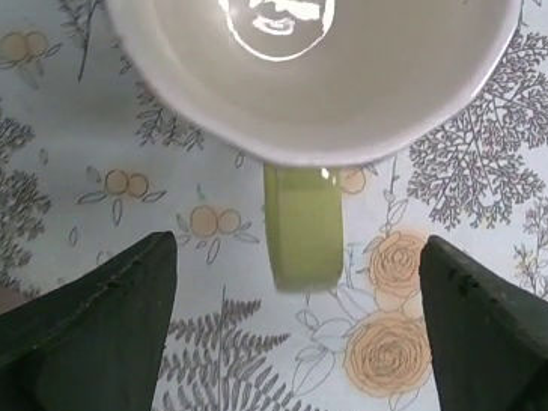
Q: Between the spot at 497,35 and the spot at 390,205, which is nearer the lens?
A: the spot at 497,35
Q: Please tell me the depth of the spot at 149,47 as seen from the camera. [cm]
A: 11.2 centimetres
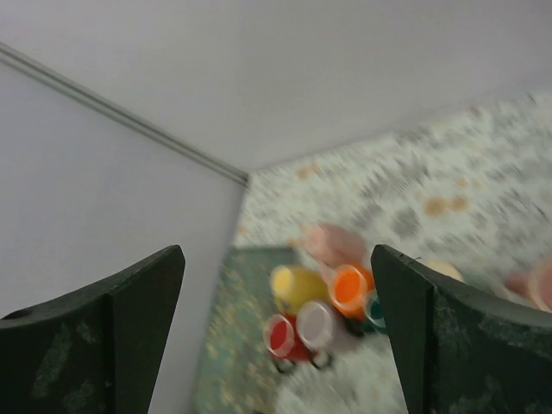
Q: Between the spot at 183,320 and the spot at 416,243, which is nearer the lens?
A: the spot at 416,243
Q: Please tell me the depth of the spot at 33,97 as seen from the camera. [cm]
A: 76.3 centimetres
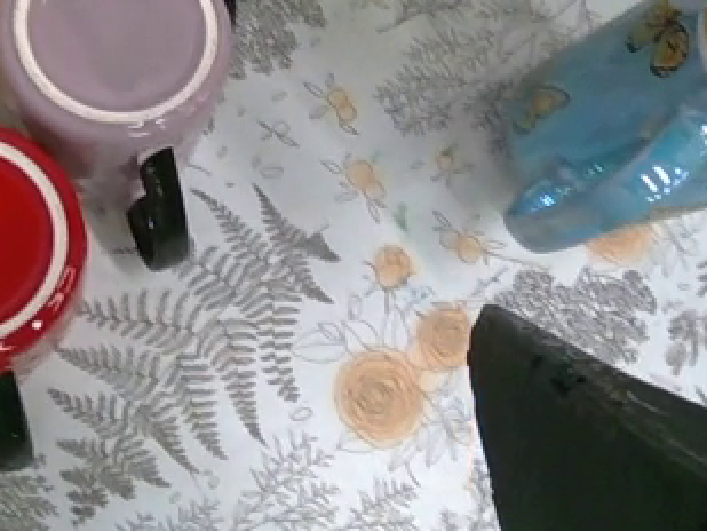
Q: Between the spot at 616,159 and the spot at 593,289, which is nearer the lens?
A: the spot at 616,159
Q: Please tell me the depth of the spot at 554,296 as seen from the camera. [cm]
A: 43.2 centimetres
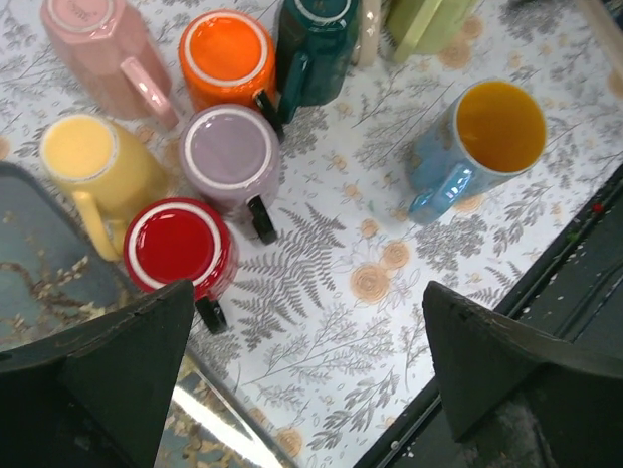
Q: Please tell me the depth of the spot at 325,177 as seen from the camera. [cm]
A: 41.6 centimetres
